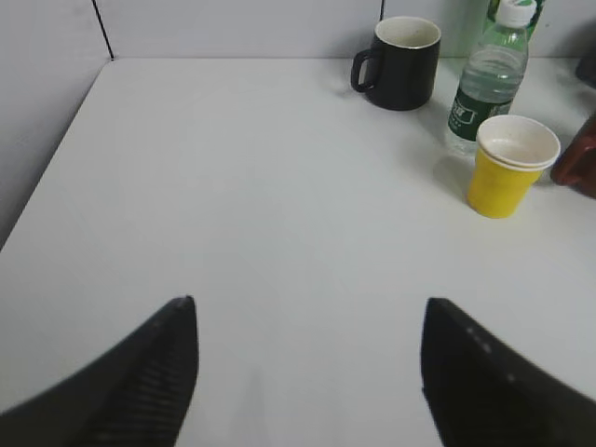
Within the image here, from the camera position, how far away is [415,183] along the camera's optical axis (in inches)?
19.68

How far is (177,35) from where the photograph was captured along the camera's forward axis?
661 millimetres

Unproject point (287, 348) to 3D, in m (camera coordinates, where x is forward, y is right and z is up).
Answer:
(0.366, -0.009, -0.112)

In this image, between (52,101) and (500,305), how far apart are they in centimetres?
57.7

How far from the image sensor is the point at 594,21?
2.137 ft

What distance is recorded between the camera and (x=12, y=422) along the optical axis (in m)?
0.065

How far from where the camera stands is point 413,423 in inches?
12.87

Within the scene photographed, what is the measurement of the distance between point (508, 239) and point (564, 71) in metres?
0.362

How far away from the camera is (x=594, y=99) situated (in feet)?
2.023

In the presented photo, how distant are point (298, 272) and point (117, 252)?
17.1 cm

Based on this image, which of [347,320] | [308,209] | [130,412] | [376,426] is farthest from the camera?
[308,209]

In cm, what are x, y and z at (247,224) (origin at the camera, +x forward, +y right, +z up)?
(45.7, -5.1, -1.7)

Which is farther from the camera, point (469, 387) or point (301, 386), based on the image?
point (301, 386)

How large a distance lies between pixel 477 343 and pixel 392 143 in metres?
0.476

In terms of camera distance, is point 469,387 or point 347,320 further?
point 347,320

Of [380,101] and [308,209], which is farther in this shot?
[380,101]

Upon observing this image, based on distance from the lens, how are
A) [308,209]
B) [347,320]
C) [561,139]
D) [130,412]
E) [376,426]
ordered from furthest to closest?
[561,139]
[308,209]
[347,320]
[376,426]
[130,412]

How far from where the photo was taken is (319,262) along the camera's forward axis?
0.426 metres

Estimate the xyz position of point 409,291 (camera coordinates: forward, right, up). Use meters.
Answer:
(0.405, 0.098, -0.073)

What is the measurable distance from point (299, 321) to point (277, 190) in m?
0.159

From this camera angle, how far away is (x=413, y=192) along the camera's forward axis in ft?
1.610

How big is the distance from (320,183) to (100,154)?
0.258 m

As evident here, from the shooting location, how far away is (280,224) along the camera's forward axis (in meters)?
0.457
